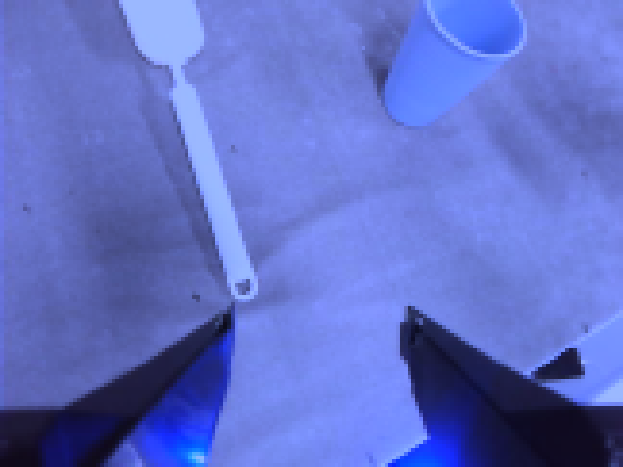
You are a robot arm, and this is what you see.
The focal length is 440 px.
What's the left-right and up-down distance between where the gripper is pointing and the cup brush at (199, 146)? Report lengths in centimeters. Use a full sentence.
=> The horizontal and vertical correction to target the cup brush at (199, 146) is 8.7 cm to the left and 1.9 cm up.
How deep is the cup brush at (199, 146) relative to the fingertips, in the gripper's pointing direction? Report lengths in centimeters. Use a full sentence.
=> Along the gripper's pointing direction, the cup brush at (199, 146) lies ahead of the fingertips by 21.6 cm.
